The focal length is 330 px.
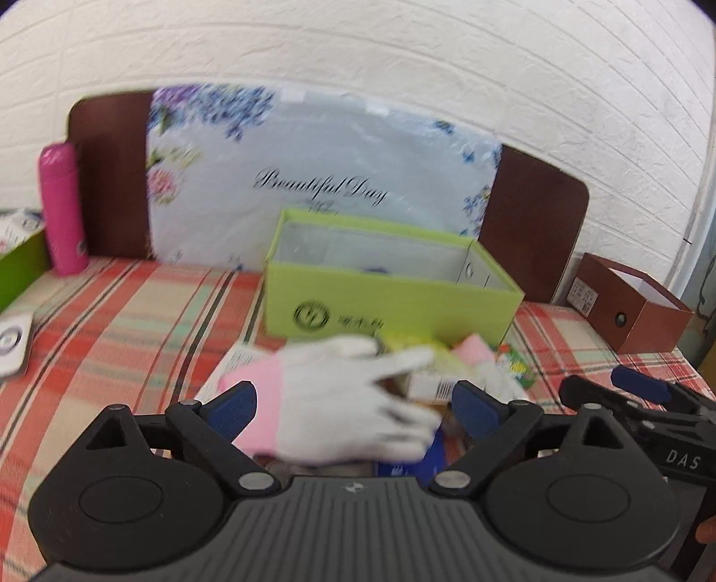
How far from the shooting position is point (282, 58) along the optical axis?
0.340 metres

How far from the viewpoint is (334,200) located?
1.411ft

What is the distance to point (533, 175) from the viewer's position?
1.428 ft

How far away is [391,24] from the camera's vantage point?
32.6 centimetres

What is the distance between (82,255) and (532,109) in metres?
0.727

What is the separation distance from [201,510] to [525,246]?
0.565 m

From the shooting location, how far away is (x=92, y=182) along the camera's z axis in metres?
0.362

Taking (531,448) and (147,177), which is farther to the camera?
(147,177)

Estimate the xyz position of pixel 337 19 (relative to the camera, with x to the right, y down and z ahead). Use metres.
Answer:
(-0.021, -0.369, 0.316)

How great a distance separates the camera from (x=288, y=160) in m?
0.393

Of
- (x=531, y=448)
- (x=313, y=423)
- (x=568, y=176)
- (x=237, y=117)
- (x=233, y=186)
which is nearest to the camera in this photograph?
(x=531, y=448)

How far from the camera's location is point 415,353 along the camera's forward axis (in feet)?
0.815

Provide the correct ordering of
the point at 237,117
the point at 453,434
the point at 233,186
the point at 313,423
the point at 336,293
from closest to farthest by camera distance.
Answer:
the point at 313,423
the point at 453,434
the point at 336,293
the point at 237,117
the point at 233,186

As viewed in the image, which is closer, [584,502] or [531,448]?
[584,502]

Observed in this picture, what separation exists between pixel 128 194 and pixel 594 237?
2.693ft

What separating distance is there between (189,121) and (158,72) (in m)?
0.106

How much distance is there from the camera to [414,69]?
0.364m

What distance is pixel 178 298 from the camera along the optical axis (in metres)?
0.368

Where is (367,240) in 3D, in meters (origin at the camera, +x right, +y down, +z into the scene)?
(0.020, -0.086, 0.457)

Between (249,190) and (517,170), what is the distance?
0.389 meters

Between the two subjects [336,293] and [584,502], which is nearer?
[584,502]

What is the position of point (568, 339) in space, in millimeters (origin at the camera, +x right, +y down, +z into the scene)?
(344, 58, 451)

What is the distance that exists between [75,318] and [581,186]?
0.772 metres
